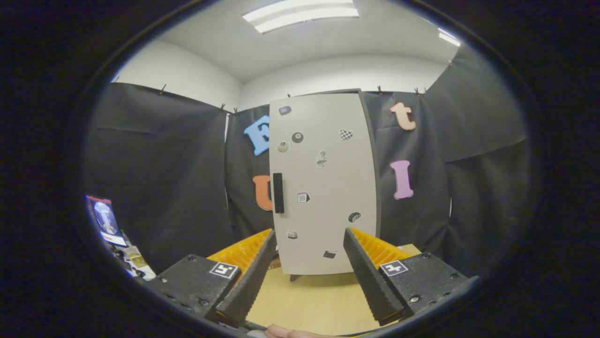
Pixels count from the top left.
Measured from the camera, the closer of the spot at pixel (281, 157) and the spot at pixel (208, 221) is the spot at pixel (281, 157).
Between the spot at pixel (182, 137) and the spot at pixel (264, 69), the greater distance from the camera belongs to the spot at pixel (264, 69).
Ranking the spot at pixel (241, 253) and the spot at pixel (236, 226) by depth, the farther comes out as the spot at pixel (236, 226).
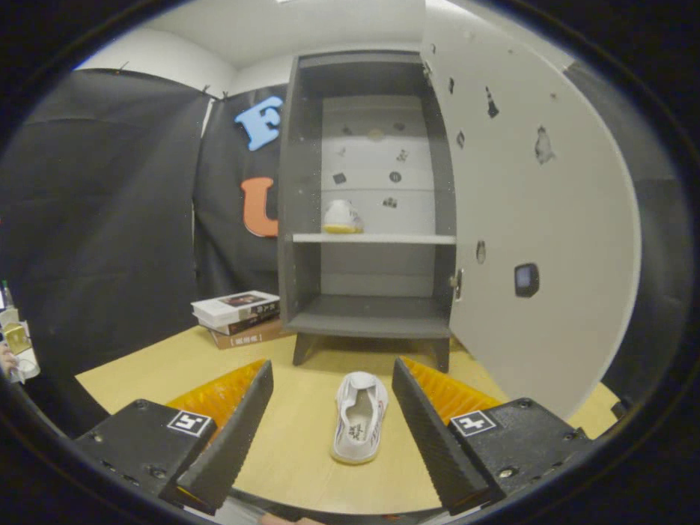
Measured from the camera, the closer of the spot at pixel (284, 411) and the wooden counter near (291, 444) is the wooden counter near (291, 444).
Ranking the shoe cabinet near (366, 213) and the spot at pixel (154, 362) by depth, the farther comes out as the shoe cabinet near (366, 213).
